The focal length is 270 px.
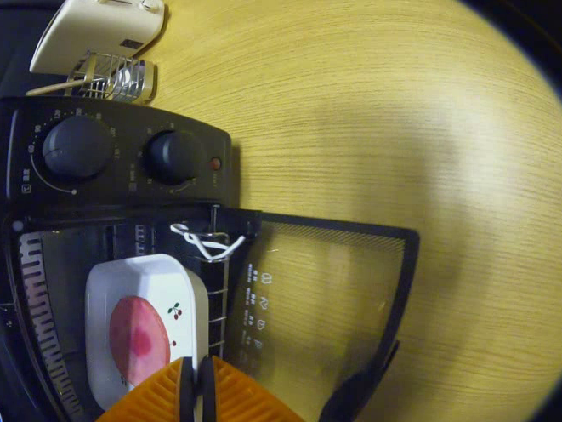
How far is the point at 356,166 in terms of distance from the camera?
0.178 m

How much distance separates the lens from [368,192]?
6.74 inches

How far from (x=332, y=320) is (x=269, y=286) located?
5.3 cm

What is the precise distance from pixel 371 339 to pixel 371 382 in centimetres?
3.6

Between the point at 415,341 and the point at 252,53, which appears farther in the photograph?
the point at 252,53

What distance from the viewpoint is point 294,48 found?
8.37 inches

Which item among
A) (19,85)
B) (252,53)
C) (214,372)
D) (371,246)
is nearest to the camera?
(214,372)

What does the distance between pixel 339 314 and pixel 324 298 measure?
0.016 meters

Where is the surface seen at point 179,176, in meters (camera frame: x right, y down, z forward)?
(-0.054, -0.022, 0.141)

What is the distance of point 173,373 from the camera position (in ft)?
0.329

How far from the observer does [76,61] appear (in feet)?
0.811

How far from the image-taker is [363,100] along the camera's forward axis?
18.1 cm

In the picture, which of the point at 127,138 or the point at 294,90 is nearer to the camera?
the point at 127,138

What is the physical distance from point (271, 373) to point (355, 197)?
15.5 cm

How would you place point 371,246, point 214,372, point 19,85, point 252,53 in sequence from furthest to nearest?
point 19,85 > point 252,53 > point 371,246 > point 214,372

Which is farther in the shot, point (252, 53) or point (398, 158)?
point (252, 53)

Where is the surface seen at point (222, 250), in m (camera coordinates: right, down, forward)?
(-0.036, 0.028, 0.165)

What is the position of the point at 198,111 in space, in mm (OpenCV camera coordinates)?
(-76, -119, 255)

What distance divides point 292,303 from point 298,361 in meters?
0.049

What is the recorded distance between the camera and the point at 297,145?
201 millimetres

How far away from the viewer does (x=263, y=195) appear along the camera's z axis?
0.207m

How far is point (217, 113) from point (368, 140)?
144mm

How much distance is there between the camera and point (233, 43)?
0.245 metres
